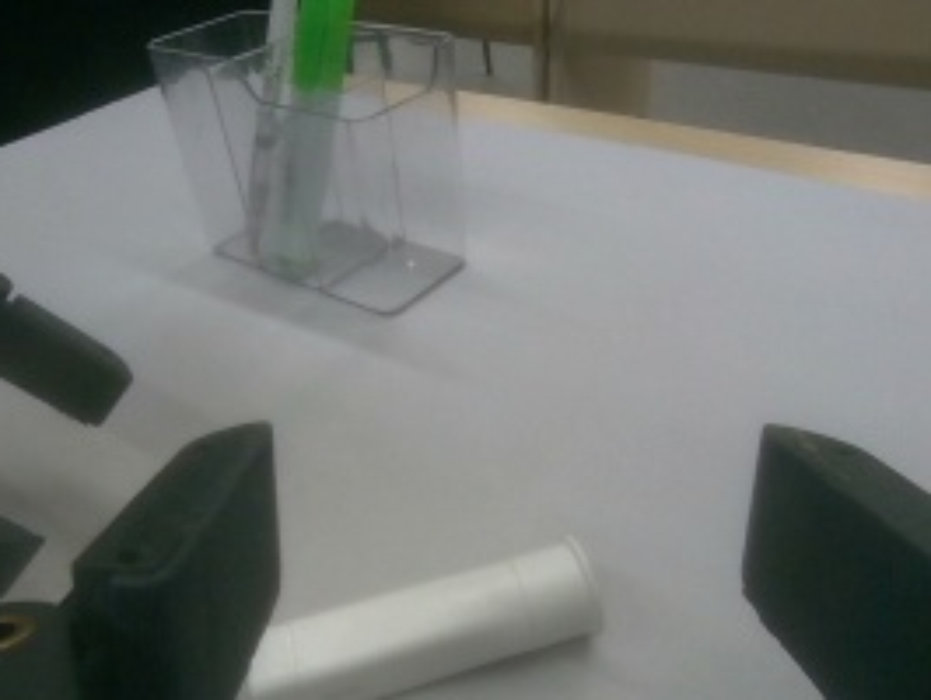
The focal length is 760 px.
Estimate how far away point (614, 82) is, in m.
2.024
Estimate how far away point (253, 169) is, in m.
0.329
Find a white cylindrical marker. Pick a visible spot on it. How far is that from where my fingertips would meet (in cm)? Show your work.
Where the fingertips would meet: at (503, 464), depth ≈ 11.2 cm
White cylindrical marker: at (379, 645), depth ≈ 18.6 cm
Forward = object depth - fingertip depth = 18.6 - 11.2 = 7.4 cm
Right of the fingertips ≈ -2.4 cm
Down from the fingertips ≈ 4.9 cm
Total distance = √(forward² + right² + down²) = √(7.4² + (-2.4)² + 4.9²) = 9.2 cm
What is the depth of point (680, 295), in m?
0.329
